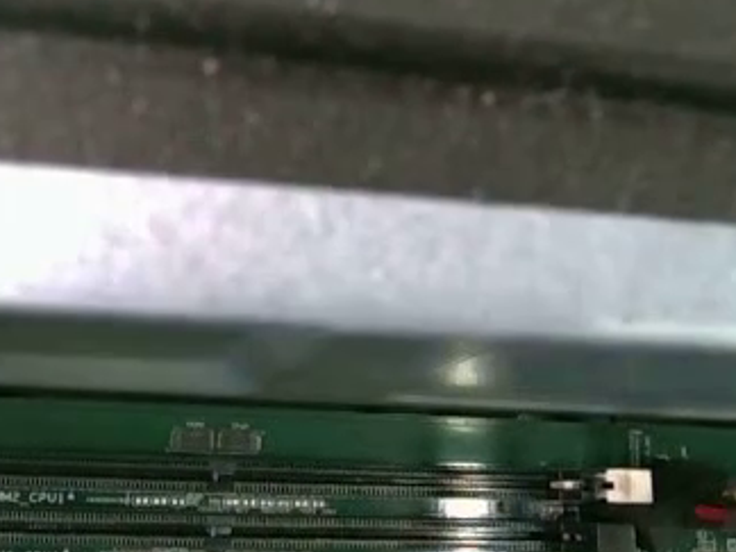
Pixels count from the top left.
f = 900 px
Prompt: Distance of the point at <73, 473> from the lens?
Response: The depth is 166 millimetres.

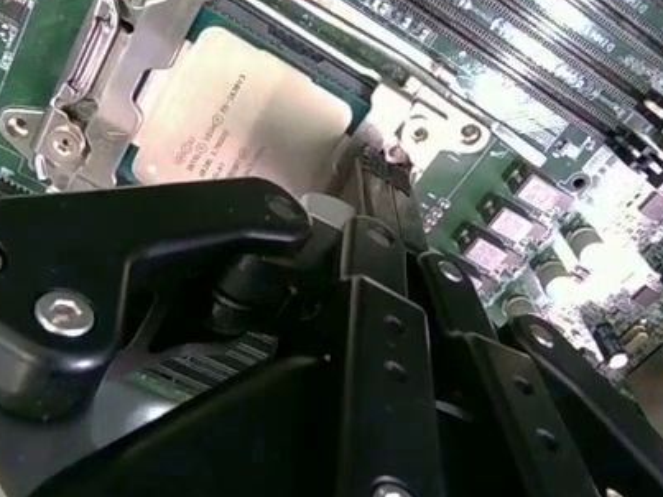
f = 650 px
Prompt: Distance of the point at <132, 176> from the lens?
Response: The depth is 156 millimetres.

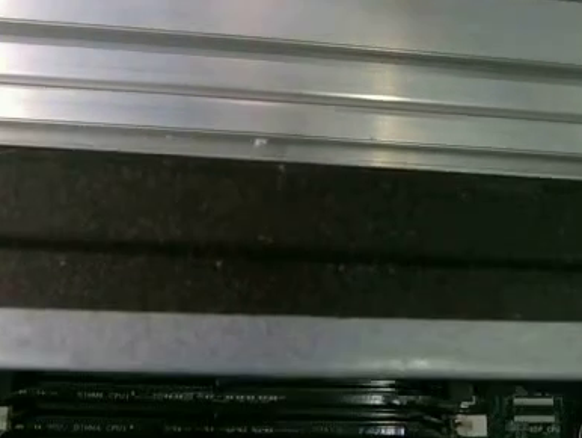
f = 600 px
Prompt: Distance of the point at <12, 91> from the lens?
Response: The depth is 219 millimetres.

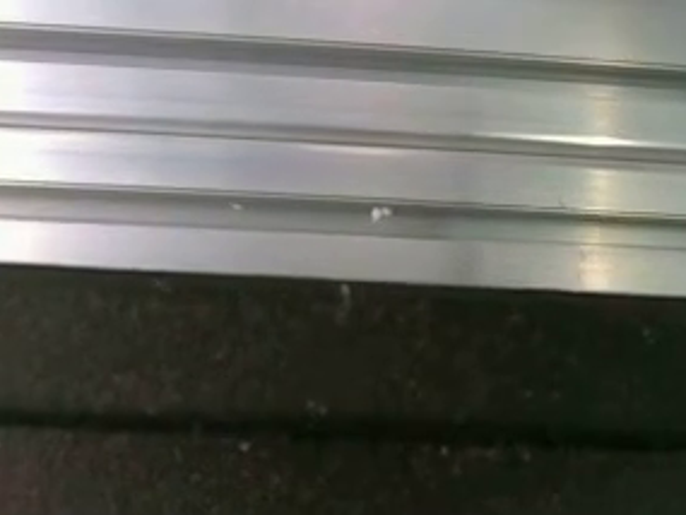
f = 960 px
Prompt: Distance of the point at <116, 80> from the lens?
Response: The depth is 240 millimetres.

